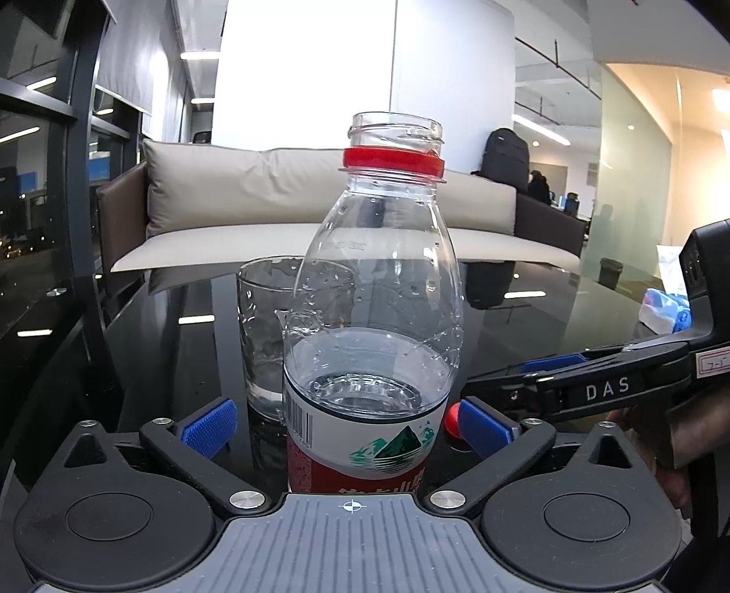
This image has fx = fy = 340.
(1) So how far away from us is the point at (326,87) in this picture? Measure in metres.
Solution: 1.26
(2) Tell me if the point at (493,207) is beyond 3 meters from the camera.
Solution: No
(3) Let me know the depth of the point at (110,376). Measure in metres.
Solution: 0.23
